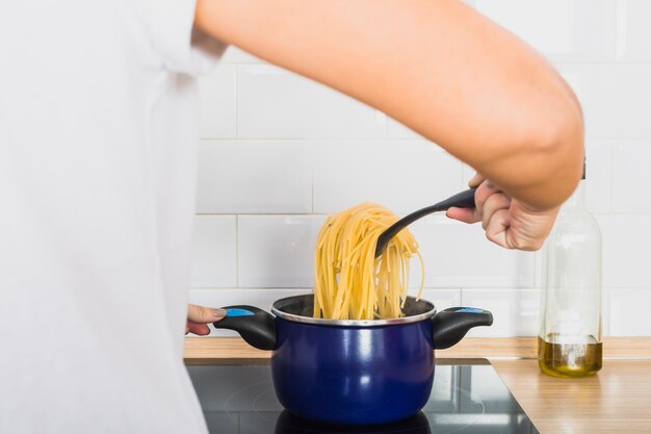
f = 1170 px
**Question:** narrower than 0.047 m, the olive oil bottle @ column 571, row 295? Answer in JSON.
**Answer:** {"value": false}

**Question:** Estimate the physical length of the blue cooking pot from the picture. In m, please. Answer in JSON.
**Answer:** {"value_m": 0.33}

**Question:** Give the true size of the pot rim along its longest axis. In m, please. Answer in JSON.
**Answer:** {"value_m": 0.20}

